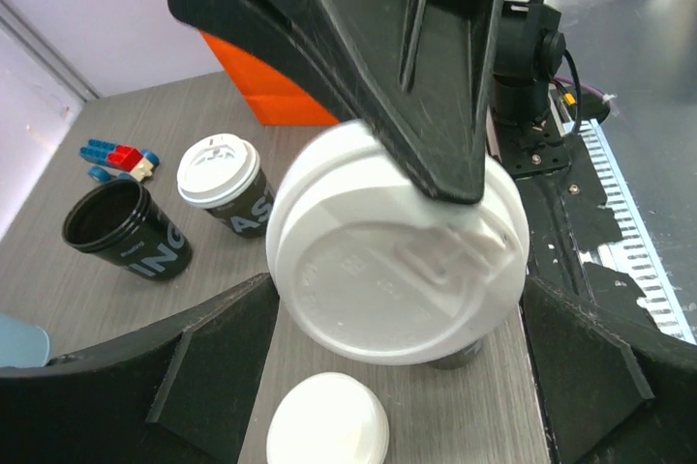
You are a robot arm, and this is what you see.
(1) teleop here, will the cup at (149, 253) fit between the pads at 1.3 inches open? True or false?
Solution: false
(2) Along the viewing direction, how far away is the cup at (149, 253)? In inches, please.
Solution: approx. 17.5 inches
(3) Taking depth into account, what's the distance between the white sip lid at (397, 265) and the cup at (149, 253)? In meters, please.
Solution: approx. 0.425 meters
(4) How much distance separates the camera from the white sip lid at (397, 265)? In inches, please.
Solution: approx. 4.7 inches
